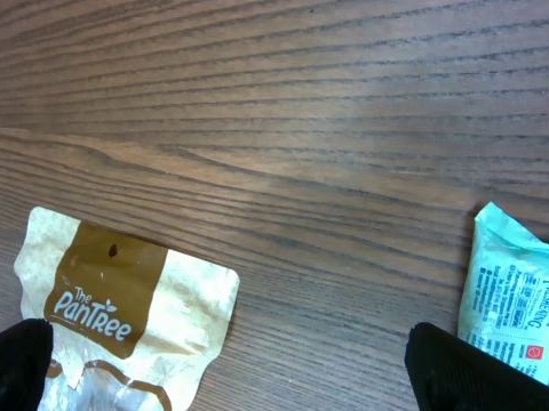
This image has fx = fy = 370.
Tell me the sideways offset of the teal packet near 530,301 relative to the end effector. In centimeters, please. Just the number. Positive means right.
+10.5
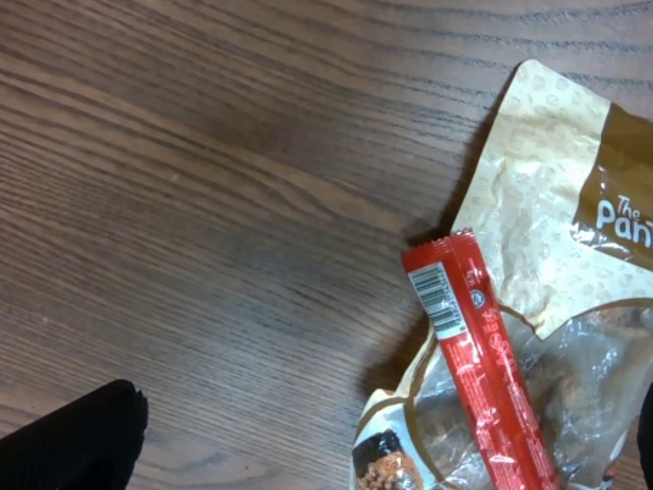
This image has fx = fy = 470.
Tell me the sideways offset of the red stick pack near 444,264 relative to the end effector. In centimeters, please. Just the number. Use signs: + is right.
+2.7
